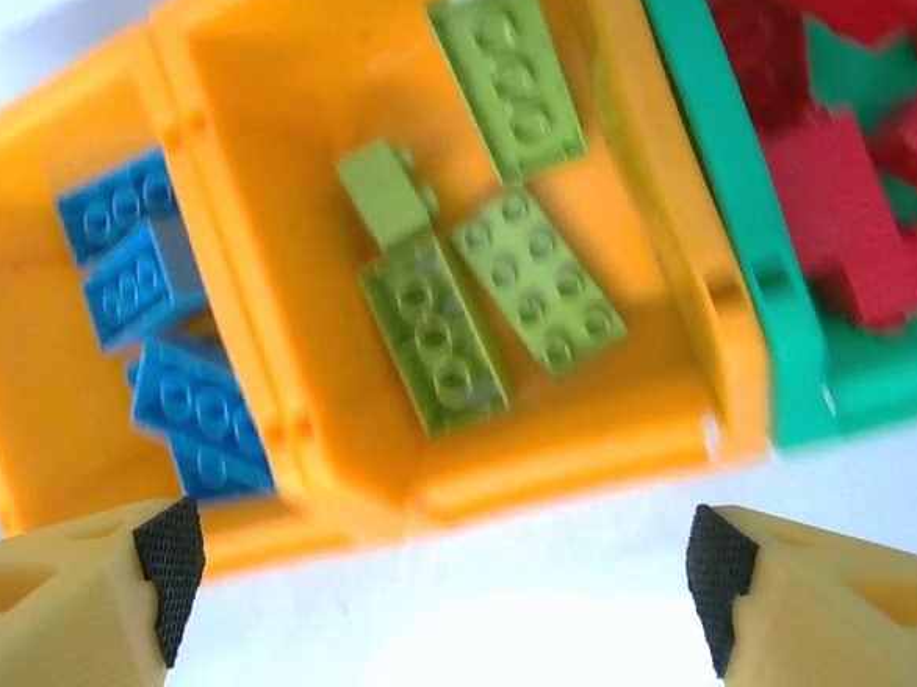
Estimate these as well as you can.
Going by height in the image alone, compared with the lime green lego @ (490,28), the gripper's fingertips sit lower.
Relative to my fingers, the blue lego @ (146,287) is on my left.
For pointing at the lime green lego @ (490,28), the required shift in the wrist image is up.
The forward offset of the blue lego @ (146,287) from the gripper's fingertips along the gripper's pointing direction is 139 millimeters.
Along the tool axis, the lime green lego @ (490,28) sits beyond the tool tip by 140 millimeters.
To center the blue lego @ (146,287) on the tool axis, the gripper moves 111 millimeters to the left and 22 millimeters down.
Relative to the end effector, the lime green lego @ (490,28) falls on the right.
